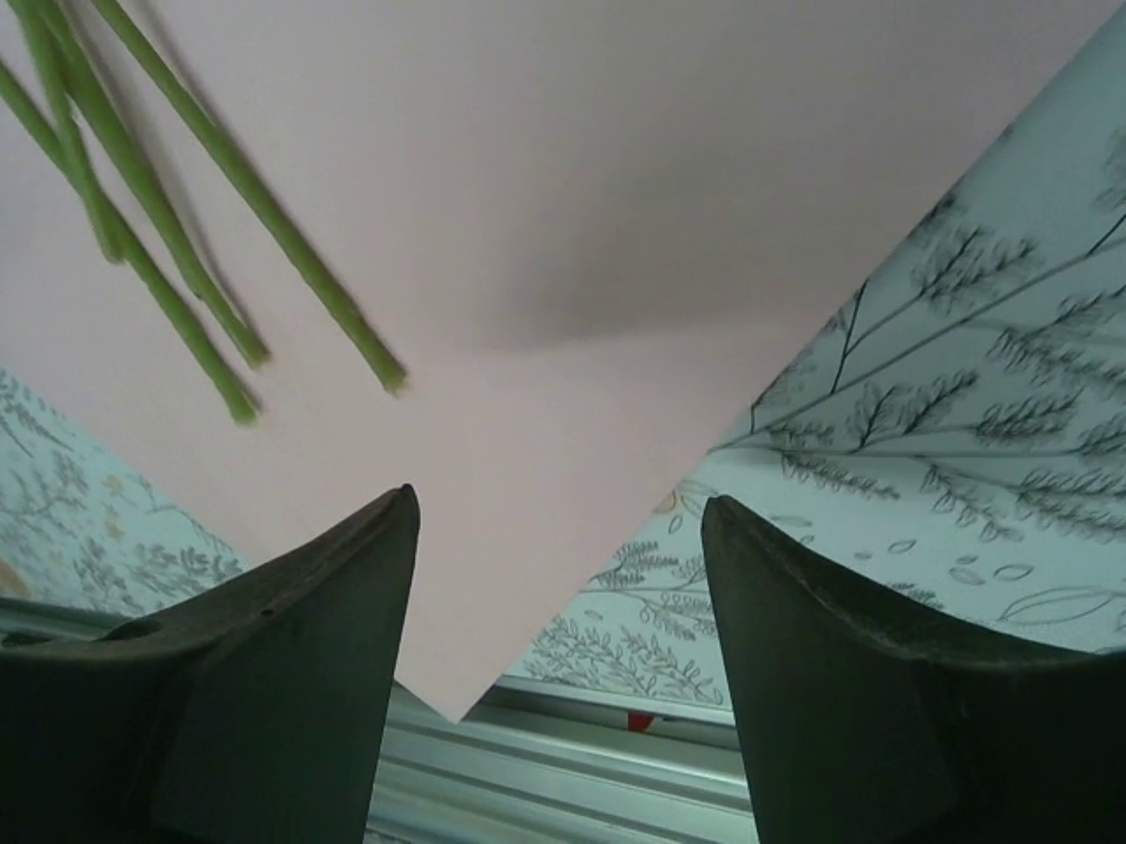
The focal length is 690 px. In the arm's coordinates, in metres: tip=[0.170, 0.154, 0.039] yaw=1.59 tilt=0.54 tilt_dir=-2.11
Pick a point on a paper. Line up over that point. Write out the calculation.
Paper: at (592, 210)
Spot straight below the gripper: (615, 436)
Gap right in the image ≈ -0.008 m
Gap up in the image ≈ 0.055 m
Image right, in the arm's axes = (cos(yaw), sin(yaw)) = (cos(1.59), sin(1.59)) = (-0.019, 1.000)
Image up, in the arm's axes = (-sin(yaw), cos(yaw)) = (-1.000, -0.019)
Move = gap right * image right + gap up * image up = -0.008 * (-0.019, 1.000) + 0.055 * (-1.000, -0.019) = (-0.055, -0.009) m
New position = tip + move = (0.170, 0.154) + (-0.055, -0.009) = (0.115, 0.145) m
Length of the move = sqrt((-0.055)^2 + (-0.009)^2) = 0.056 m
Lined up already (within 0.02 m)? 0.056 >= 0.02, so no
